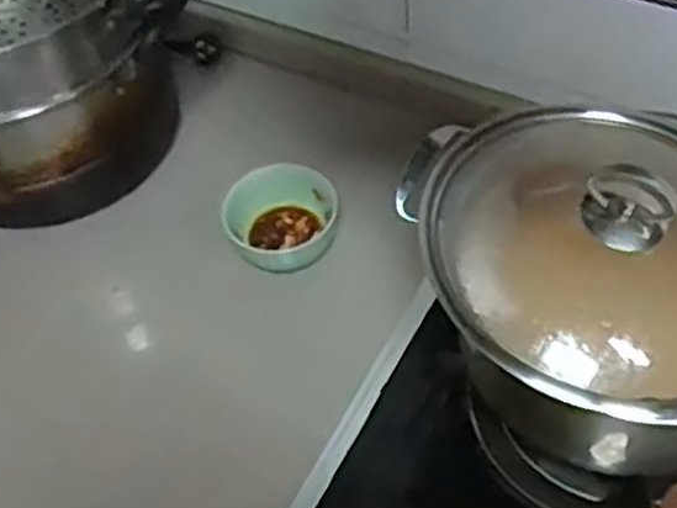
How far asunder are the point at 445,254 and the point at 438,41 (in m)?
0.385

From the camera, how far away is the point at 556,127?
0.616 m

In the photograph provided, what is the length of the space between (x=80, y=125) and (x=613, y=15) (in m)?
0.509

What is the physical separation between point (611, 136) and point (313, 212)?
32.9 centimetres

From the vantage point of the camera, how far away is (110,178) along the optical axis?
877 millimetres

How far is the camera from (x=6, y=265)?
0.867 meters

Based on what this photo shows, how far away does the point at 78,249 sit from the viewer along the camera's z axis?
922mm

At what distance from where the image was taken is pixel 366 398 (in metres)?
0.734

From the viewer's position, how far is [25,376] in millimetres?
1003

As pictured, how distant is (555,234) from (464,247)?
0.067 m

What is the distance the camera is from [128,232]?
3.132 feet

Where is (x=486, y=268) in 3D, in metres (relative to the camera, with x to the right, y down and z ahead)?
(0.107, 0.011, 0.623)

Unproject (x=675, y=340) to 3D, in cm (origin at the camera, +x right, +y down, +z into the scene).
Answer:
(23.5, 6.1, 59.9)

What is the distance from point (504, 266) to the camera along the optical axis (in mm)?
623

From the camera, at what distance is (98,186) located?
2.868 ft

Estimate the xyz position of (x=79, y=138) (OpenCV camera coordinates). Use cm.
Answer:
(-24.3, -10.8, 80.7)

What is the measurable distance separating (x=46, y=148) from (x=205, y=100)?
211 mm

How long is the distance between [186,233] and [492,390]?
501 mm
